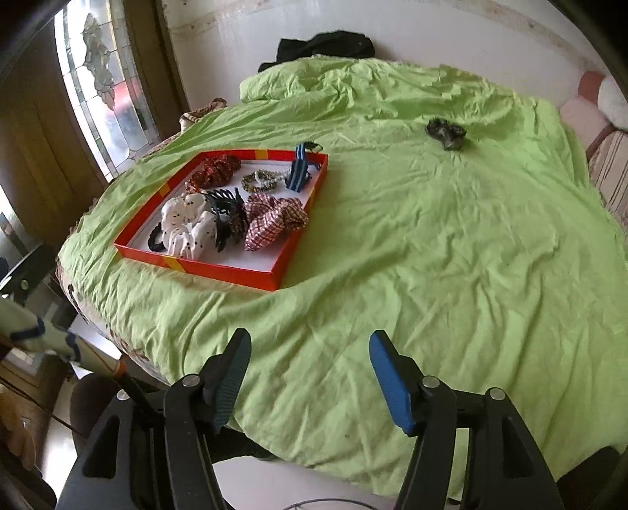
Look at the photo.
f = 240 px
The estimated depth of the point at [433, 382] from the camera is 7.1 centimetres.
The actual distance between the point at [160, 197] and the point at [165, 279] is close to 19.4 centimetres.
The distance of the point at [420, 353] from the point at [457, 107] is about 62.5 centimetres.
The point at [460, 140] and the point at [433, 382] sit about 56.0 centimetres from each other.
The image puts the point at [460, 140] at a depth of 40.8 centimetres.
